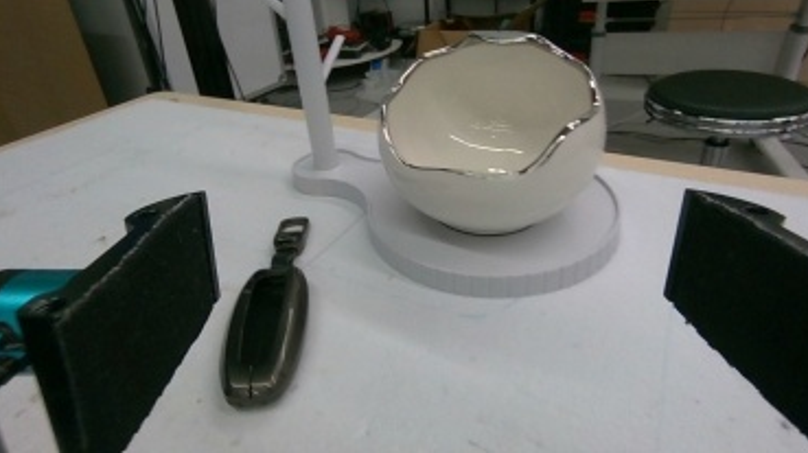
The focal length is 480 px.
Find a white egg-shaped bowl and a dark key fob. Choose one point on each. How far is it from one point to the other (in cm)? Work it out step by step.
White egg-shaped bowl: pixel (491, 136), depth ≈ 33.7 cm
Dark key fob: pixel (266, 329), depth ≈ 23.5 cm
Gap across the image ≈ 17.1 cm
Depth gap = 33.7 - 23.5 = 10.2 cm
Total distance = √(gap across the image² + depth gap²) = √(17.1² + 10.2²) = 19.9 cm
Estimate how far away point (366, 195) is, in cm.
34.6
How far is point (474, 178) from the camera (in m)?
0.243
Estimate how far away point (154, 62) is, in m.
1.474
